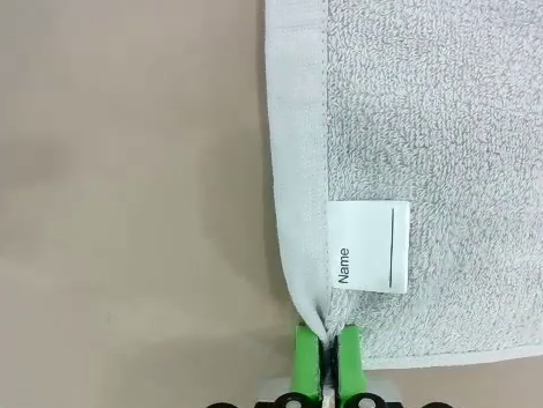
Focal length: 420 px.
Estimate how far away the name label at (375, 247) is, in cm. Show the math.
Actual size ≈ 2.8 cm
Edge pixels: (328, 247), (408, 247)
Size in the image = 408 - 328 = 80 px
Distance = focal length × actual size / size in the image = 420 × 2.8 / 80 = 14.7 cm
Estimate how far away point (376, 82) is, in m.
0.12
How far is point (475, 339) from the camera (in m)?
0.17
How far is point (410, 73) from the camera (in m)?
0.12
